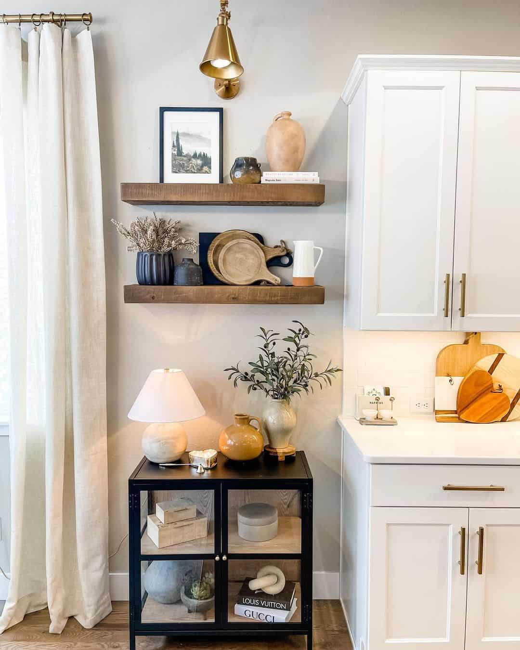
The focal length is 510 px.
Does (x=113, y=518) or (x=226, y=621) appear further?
(x=113, y=518)

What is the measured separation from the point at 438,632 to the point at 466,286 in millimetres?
1285

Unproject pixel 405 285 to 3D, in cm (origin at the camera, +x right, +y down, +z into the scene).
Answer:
(57, -15, 199)

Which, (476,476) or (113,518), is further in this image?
(113,518)

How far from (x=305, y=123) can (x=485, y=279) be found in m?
1.05

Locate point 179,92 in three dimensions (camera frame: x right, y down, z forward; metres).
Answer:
(-0.36, -1.04, 2.27)

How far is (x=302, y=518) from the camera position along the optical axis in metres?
2.01

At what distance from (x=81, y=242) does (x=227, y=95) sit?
3.00 ft

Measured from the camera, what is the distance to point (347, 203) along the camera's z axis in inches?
90.6

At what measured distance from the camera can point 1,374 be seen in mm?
2443

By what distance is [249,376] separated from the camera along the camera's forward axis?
2.35 m

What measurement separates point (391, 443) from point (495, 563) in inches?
21.3

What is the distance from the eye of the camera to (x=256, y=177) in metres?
2.15

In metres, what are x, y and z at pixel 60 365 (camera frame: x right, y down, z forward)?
(-0.86, 0.18, 2.20)

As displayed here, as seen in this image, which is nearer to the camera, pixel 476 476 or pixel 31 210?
pixel 476 476

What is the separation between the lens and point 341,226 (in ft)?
7.63

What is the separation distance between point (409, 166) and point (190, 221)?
97 centimetres

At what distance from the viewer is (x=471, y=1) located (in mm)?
2252

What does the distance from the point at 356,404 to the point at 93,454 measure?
1.20 metres

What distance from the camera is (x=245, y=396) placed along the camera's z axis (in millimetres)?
2385

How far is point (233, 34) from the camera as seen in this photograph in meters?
2.24
